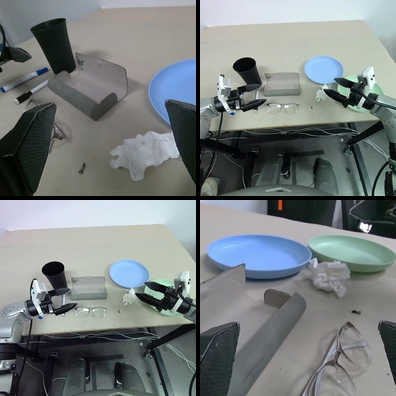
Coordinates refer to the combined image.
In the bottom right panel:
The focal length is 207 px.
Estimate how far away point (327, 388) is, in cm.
18.3
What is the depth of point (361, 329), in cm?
25.4
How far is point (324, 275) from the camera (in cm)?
31.8
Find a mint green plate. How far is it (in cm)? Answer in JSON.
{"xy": [352, 251], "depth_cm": 49.8}
